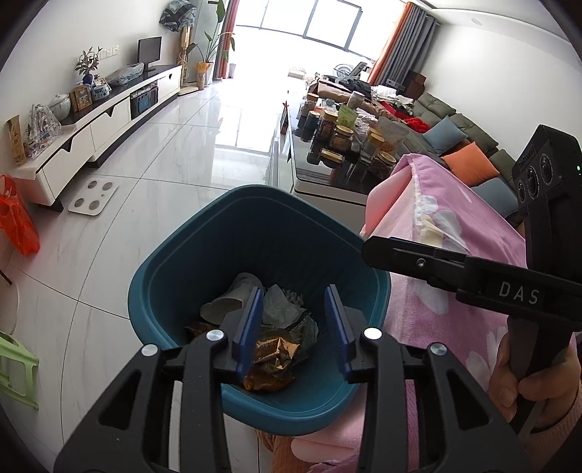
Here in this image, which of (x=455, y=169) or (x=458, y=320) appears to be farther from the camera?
(x=455, y=169)

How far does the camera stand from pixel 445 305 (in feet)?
0.40

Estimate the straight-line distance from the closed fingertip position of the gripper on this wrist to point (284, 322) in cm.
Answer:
15.9

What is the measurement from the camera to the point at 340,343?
0.07 meters

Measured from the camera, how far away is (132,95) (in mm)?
1027

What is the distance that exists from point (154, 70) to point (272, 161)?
1558mm

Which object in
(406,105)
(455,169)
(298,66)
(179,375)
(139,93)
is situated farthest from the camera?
(298,66)

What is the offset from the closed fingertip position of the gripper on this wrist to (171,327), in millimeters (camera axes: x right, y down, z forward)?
(-104, 44, 26)

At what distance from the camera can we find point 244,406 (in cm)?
9.4

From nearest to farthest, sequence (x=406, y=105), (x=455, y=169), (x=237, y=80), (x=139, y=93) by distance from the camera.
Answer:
(x=139, y=93) → (x=455, y=169) → (x=406, y=105) → (x=237, y=80)

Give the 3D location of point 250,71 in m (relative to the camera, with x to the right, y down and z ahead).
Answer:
(-0.760, -2.821, 3.067)

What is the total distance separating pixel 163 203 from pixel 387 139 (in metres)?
1.09

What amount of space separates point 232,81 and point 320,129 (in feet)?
8.57

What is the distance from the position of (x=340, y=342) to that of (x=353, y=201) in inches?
28.97

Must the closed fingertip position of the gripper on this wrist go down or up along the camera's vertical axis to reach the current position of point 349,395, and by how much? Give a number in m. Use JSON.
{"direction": "down", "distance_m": 0.068}

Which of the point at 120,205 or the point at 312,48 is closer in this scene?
the point at 120,205

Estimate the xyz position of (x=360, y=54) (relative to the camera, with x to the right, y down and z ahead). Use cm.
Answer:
(125.2, -341.8, 306.8)

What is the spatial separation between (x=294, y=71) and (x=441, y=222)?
4.18 meters

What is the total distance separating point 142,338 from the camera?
0.10 m

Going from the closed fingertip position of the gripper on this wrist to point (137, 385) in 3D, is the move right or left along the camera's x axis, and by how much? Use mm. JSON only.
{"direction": "left", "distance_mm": 52}

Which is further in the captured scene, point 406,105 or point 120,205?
point 406,105

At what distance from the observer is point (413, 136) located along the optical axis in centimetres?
156.8

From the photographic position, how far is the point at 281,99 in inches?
94.31

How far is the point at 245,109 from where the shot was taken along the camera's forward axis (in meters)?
1.94

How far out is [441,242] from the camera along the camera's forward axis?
0.534 ft

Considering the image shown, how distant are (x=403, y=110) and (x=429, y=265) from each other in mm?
2631

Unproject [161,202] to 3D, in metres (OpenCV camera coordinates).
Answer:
(-0.645, -0.154, 0.940)
